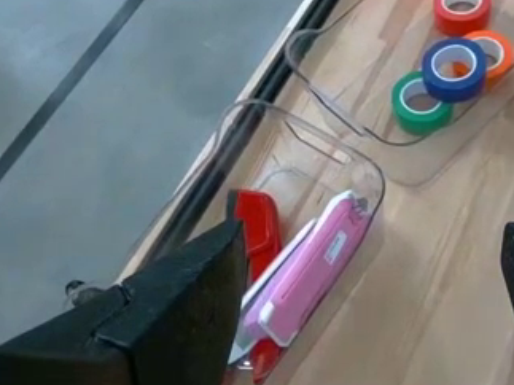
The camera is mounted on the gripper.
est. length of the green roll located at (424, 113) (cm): 6.2
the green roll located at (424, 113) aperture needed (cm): 4.3
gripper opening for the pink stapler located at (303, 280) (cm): 3.9
